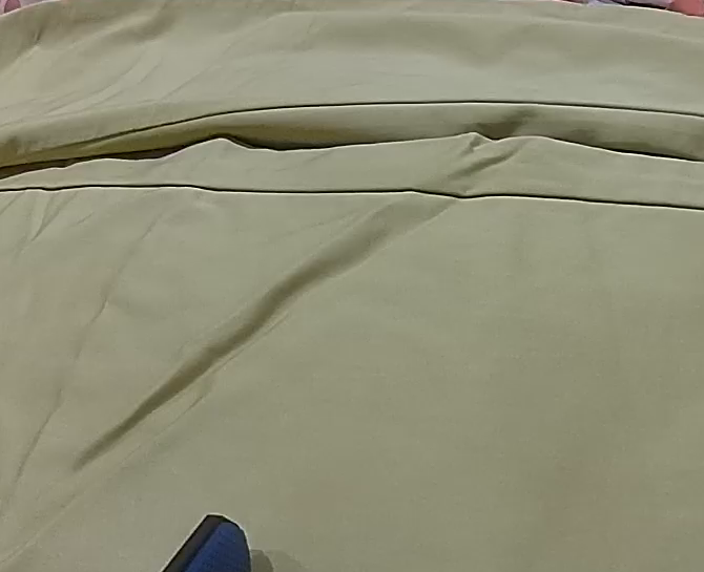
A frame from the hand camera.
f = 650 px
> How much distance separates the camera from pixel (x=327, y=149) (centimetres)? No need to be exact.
about 23 cm
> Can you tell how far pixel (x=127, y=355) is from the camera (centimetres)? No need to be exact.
about 17 cm
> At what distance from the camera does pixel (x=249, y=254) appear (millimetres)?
about 188 mm
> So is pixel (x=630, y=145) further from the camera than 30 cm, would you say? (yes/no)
no
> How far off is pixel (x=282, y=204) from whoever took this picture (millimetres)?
about 204 mm
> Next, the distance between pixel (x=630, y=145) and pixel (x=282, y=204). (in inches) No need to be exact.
about 5 in
